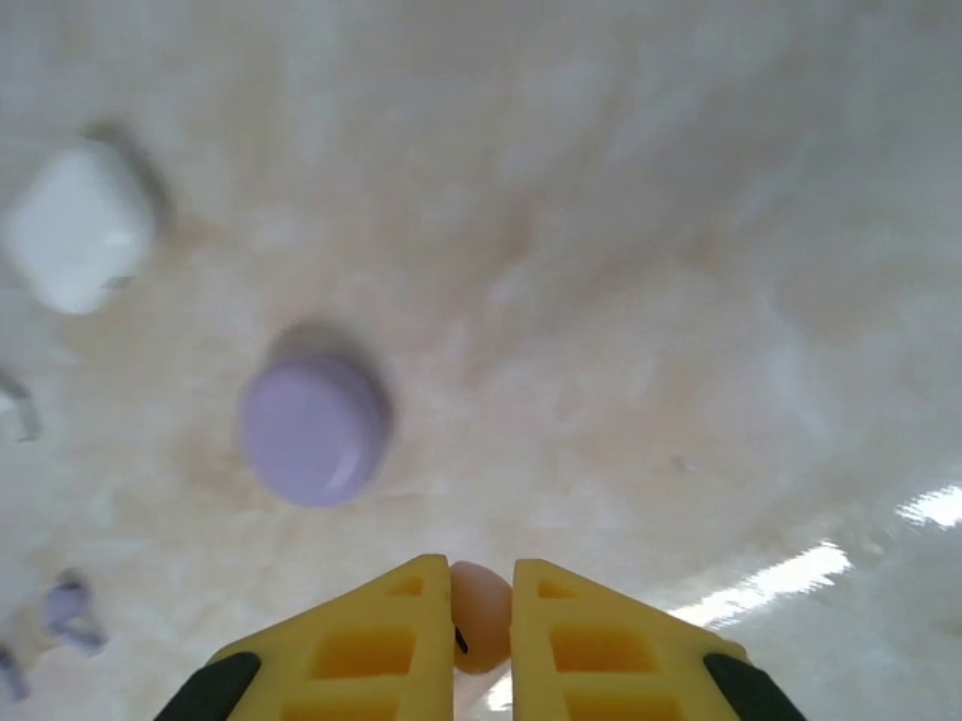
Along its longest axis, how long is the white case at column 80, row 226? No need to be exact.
Around 62 mm.
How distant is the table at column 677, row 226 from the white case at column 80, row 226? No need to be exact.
Around 190 mm.
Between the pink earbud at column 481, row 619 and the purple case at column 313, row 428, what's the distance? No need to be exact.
Around 107 mm.
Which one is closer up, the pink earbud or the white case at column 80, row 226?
The pink earbud.
